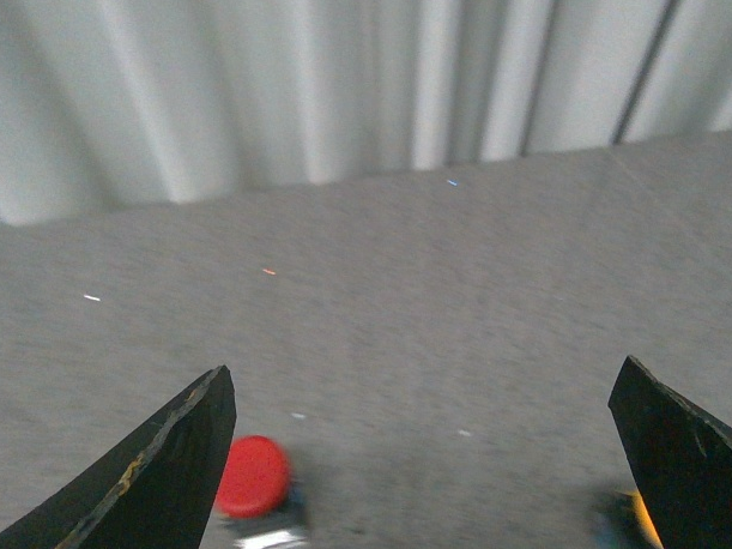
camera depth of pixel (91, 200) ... 489mm
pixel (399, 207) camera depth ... 497mm
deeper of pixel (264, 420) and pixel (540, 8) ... Pixel (540, 8)
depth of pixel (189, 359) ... 364mm
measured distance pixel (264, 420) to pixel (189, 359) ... 84mm
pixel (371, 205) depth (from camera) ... 502mm
